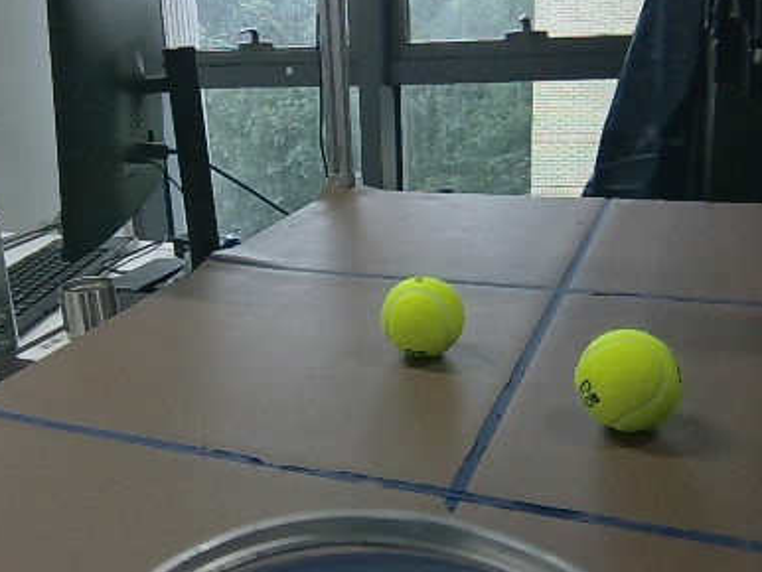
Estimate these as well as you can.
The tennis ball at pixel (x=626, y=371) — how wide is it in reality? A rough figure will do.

Just about 7 cm.

